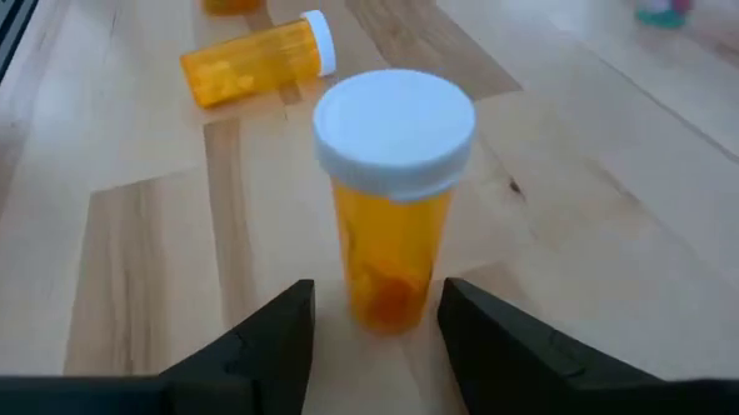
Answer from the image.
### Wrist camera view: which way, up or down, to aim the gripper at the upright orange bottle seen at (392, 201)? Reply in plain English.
Needs to go up.

